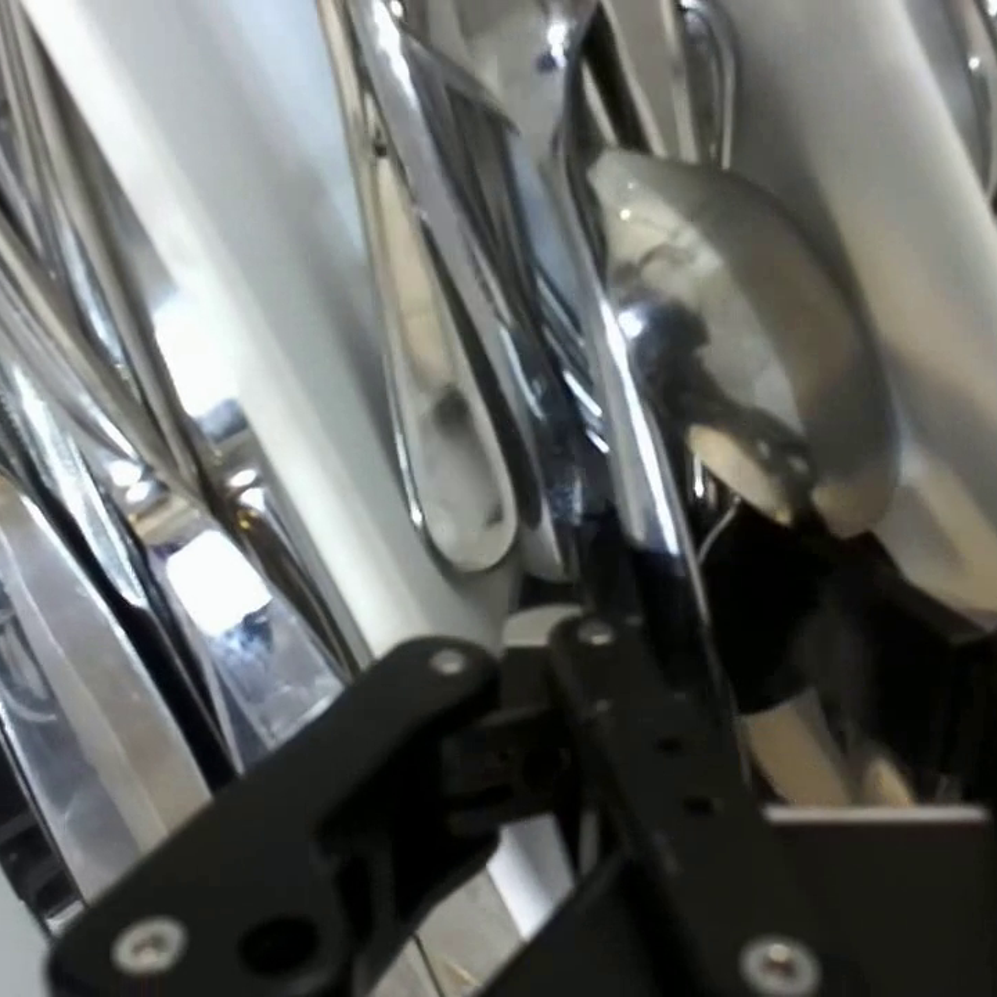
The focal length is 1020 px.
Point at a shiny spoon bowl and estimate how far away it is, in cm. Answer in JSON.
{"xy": [751, 331], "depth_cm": 14.3}
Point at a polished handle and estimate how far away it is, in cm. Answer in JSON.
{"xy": [634, 443], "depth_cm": 14.5}
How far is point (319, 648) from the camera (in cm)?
16.9
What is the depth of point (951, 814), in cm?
9.6
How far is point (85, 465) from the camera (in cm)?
16.8
